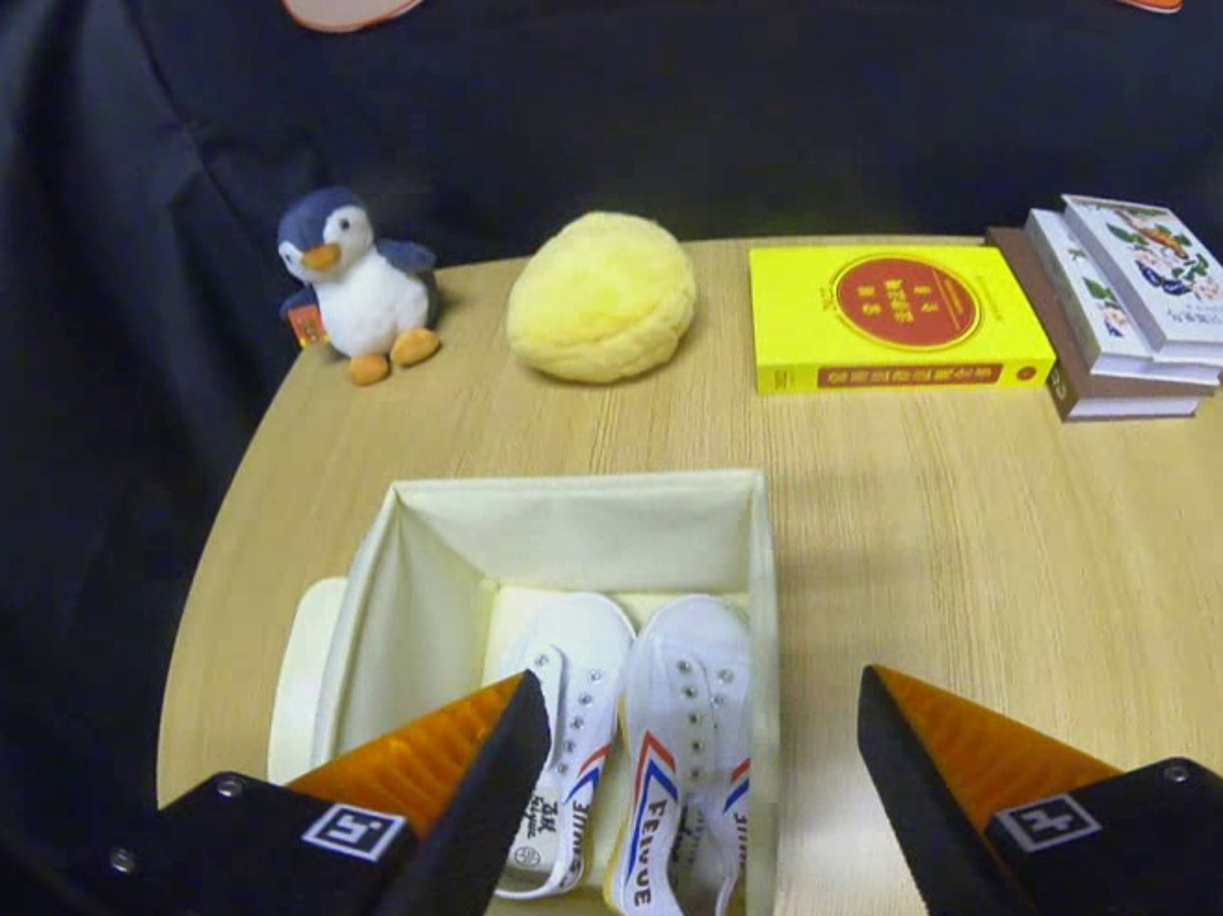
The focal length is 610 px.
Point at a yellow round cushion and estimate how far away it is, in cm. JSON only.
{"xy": [601, 296], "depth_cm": 47.1}
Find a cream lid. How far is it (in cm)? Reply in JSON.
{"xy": [303, 677], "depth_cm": 37.1}
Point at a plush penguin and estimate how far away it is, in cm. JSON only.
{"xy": [359, 285], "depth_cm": 52.2}
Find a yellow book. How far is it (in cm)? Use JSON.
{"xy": [896, 318], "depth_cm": 51.8}
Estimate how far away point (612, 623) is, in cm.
36.5
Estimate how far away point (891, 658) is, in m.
0.363
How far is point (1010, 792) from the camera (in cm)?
8.0
